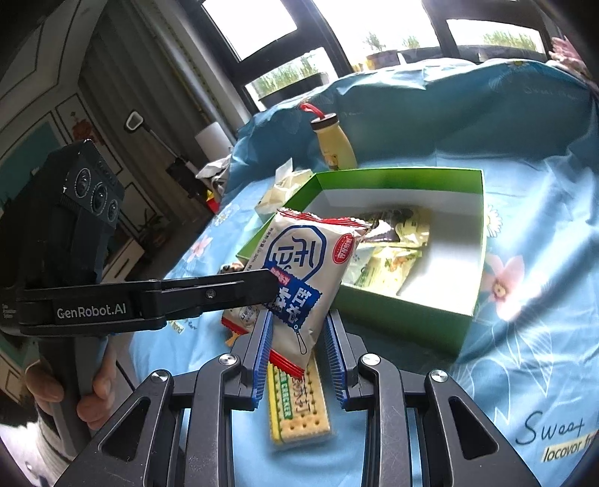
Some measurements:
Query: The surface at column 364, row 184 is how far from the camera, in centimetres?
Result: I'd estimate 33 cm.
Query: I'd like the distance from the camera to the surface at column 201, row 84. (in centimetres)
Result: Estimated at 103 cm.
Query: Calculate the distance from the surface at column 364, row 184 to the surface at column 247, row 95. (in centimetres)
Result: That's roughly 134 cm.
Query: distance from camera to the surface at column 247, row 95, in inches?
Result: The depth is 47 in.
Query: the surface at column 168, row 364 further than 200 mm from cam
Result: Yes.
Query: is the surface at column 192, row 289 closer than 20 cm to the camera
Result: Yes.
